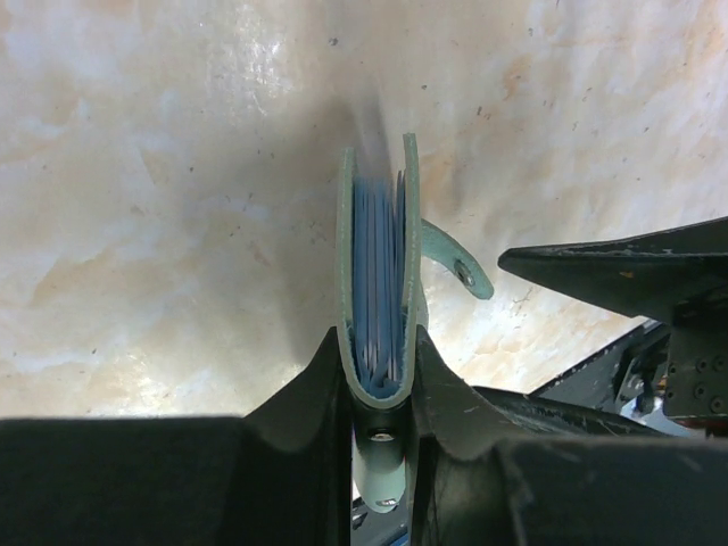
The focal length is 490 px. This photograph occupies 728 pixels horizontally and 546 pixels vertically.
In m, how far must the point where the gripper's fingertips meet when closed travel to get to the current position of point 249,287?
0.045

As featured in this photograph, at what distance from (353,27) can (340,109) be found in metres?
0.022

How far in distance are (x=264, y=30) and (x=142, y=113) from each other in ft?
0.118

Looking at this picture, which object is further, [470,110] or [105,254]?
[470,110]

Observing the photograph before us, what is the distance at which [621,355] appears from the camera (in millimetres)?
383

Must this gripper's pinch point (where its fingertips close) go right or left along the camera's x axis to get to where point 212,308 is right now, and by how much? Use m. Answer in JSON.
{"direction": "left", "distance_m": 0.052}

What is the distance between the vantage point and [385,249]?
0.113m

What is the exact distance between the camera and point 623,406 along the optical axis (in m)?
0.426

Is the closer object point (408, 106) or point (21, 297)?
point (21, 297)

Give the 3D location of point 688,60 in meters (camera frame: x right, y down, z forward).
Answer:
(0.158, -0.103, 0.232)

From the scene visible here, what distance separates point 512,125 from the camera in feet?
0.614

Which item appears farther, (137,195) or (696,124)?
(696,124)

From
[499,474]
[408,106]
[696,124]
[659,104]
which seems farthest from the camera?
[696,124]

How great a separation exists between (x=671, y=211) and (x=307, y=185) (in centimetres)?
26.5

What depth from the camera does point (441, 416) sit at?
0.079 meters

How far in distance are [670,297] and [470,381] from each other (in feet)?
0.400

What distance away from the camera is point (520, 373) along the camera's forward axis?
300mm

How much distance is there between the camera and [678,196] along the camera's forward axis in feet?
0.989

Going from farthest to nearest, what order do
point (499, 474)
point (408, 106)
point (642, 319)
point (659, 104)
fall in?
1. point (642, 319)
2. point (659, 104)
3. point (408, 106)
4. point (499, 474)

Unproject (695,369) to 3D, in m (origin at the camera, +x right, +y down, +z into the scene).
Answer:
(0.120, 0.035, 0.173)

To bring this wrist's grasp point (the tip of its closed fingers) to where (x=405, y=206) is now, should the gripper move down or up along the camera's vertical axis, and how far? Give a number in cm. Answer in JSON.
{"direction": "up", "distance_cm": 3.5}

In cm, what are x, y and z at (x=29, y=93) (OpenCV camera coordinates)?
(-7.0, -3.7, 10.4)

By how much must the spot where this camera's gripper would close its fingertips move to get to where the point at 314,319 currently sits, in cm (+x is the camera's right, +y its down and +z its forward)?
(-2.3, -0.3, 3.1)

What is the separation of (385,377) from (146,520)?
7.1 cm

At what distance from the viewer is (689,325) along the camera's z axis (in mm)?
182

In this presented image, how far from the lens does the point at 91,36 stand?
0.342 feet

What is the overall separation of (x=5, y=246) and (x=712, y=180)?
1.240 feet
